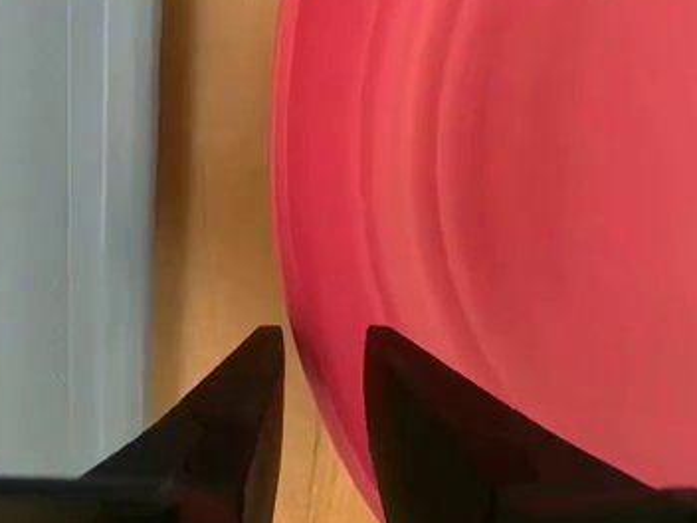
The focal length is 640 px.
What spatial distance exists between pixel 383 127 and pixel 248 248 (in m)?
0.039

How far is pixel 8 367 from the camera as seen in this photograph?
14.1 cm

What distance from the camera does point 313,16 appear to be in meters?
0.116

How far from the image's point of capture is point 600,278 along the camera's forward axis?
14.5 centimetres

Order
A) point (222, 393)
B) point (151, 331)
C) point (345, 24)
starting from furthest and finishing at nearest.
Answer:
point (151, 331)
point (345, 24)
point (222, 393)

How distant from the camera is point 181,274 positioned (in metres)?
0.136

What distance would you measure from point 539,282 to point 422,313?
1.19 inches

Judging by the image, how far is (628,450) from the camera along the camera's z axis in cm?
15.4

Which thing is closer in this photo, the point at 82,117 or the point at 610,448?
the point at 82,117

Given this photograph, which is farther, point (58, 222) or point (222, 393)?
point (58, 222)

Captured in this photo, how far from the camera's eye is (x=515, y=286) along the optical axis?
0.142 metres

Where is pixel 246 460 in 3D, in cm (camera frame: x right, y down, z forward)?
(-1.0, 1.9, 6.2)

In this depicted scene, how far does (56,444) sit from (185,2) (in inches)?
4.15

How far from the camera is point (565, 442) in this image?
69mm

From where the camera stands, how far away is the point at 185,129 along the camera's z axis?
0.424 feet

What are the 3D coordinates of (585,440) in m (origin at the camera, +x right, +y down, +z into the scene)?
(0.051, 0.039, 0.150)

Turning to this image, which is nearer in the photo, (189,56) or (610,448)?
(189,56)

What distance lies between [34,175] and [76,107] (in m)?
0.018

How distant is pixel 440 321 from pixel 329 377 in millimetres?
24

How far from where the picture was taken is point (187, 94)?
5.02 inches

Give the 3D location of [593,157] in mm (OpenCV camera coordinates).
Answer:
(49, -21, 138)

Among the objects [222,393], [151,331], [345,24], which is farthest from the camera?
[151,331]

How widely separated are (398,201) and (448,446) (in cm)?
6.2
